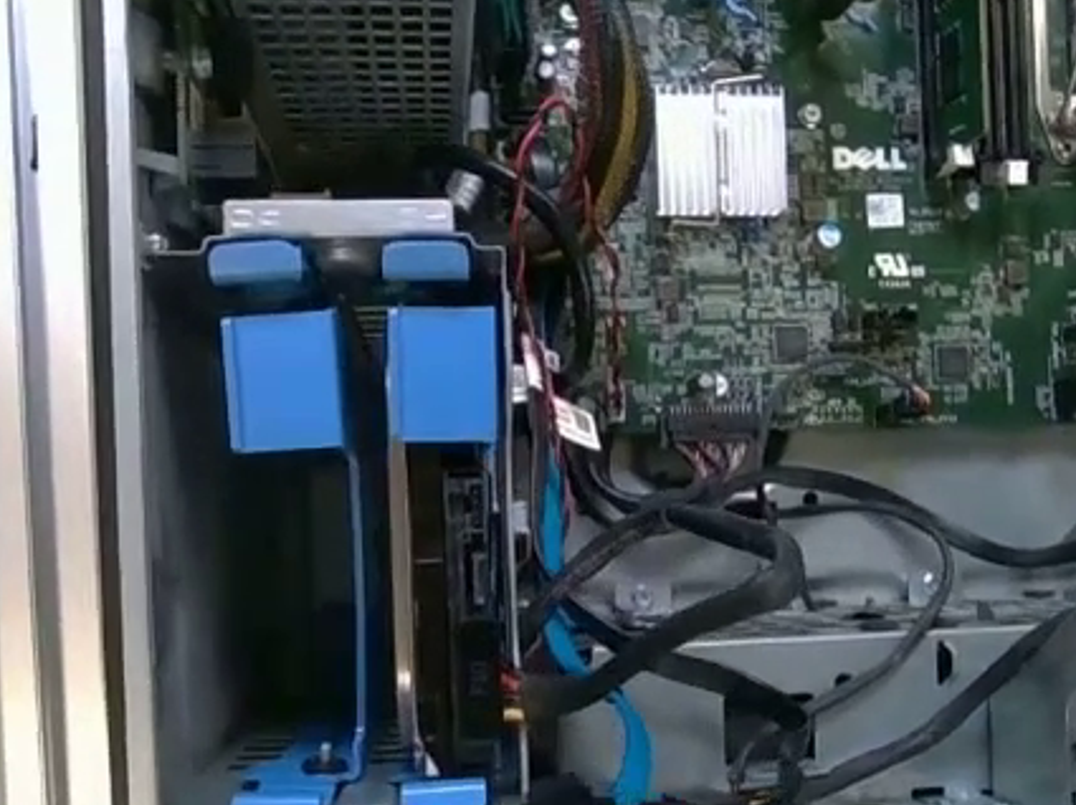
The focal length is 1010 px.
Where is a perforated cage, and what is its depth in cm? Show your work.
Position in the image: (358, 11)
Opposite edges: (254, 39), (472, 39)
Size in the image = 472 - 254 = 218 px
Physical size ≈ 5.0 cm
Distance = focal length · physical size / size in the image = 1010 · 5.0 / 218 = 23.2 cm
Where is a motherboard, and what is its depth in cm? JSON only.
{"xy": [975, 249], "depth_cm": 35.0}
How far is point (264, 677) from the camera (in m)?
0.306
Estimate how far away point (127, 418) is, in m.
0.180
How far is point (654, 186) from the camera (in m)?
0.334
